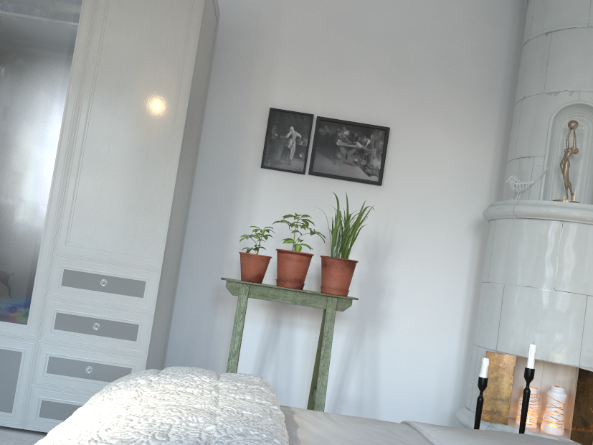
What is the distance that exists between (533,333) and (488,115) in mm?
1363

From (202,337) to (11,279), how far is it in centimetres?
235

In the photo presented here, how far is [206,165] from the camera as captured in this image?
356cm

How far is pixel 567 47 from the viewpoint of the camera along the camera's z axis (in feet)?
9.95

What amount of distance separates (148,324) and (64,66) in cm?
374

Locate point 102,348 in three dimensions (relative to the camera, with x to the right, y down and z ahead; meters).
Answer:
(-0.84, 0.55, 2.73)

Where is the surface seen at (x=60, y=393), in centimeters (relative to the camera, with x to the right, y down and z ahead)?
(-102, 74, 271)

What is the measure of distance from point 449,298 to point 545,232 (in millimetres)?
819

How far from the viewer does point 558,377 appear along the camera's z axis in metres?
3.02

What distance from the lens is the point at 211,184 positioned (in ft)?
11.6

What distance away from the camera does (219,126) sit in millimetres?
3573

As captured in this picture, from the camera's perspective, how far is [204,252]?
3.52 metres

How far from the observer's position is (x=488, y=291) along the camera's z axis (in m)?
3.11

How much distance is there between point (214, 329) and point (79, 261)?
988 millimetres

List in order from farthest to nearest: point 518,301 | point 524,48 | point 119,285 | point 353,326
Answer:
point 353,326 > point 524,48 > point 518,301 > point 119,285

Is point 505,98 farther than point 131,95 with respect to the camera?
Yes

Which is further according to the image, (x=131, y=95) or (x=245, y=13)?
(x=245, y=13)

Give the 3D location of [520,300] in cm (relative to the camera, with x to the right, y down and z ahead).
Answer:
(103, 36, 293)

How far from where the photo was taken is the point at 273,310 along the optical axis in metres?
3.52

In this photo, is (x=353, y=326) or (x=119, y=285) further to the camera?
(x=353, y=326)

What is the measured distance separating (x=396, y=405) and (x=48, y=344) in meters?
1.88

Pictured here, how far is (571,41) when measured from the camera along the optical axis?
3025 millimetres

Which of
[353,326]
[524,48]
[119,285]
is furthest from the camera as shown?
[353,326]
